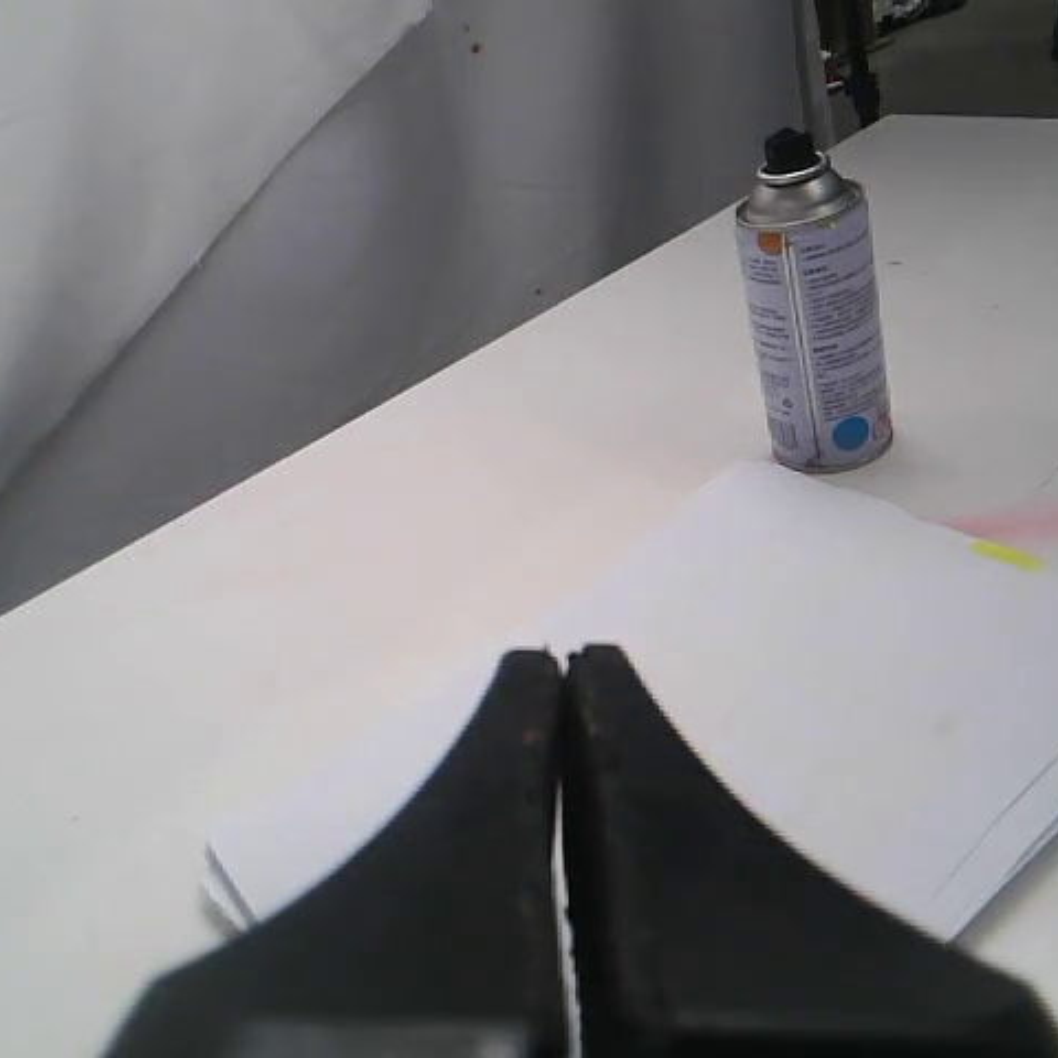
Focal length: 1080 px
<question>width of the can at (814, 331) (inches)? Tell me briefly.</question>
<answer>Best guess: 2.3 inches.</answer>
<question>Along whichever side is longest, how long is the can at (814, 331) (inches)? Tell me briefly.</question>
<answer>Maybe 6.5 inches.</answer>
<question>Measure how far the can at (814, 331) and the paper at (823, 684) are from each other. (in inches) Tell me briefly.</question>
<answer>~6.6 inches</answer>
